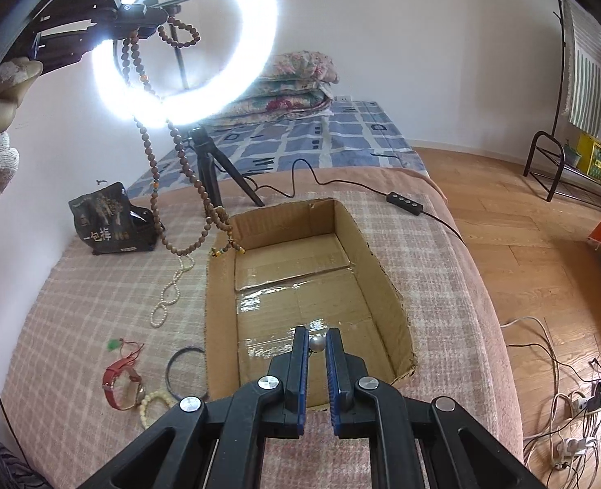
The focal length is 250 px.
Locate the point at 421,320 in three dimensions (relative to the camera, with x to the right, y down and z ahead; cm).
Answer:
(13.8, 8.4, 25.3)

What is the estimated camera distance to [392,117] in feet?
4.56

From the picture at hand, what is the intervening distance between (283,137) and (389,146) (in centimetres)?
37.3

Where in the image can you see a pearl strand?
[170,294]

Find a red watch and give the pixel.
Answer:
(116, 386)

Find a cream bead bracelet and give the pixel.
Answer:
(152, 407)

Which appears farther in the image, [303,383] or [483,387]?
[483,387]

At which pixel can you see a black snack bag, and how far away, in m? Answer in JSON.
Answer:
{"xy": [106, 221], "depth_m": 0.402}

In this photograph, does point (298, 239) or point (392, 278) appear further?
point (298, 239)

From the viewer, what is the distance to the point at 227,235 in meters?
0.34

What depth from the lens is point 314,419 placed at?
0.634 feet

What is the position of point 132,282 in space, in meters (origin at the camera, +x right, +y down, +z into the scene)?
(-0.297, 0.059, 0.367)

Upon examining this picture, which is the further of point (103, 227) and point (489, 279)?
point (489, 279)

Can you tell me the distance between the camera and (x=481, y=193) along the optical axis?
3.354ft

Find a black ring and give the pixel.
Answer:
(185, 371)

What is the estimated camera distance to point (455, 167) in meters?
1.24

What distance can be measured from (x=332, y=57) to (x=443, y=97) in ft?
2.40

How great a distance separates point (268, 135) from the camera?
886 millimetres

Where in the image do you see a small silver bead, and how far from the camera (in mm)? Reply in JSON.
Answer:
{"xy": [316, 344], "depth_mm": 126}

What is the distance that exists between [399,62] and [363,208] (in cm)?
134.6

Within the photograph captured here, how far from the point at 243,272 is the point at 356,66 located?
4.818ft

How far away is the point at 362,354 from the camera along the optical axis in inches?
9.02

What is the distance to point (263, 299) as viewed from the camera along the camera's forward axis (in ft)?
0.98
